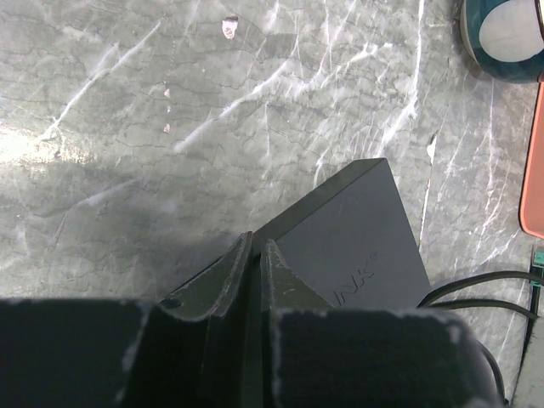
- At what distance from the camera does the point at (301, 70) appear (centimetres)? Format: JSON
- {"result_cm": 18.9}
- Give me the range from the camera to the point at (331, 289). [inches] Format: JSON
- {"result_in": 6.8}
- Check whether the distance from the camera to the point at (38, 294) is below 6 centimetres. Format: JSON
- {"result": false}
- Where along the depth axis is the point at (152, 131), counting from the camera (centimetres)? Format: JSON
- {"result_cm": 15.0}
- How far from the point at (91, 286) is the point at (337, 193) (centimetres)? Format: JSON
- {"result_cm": 12.4}
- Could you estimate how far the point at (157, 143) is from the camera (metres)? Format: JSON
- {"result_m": 0.151}
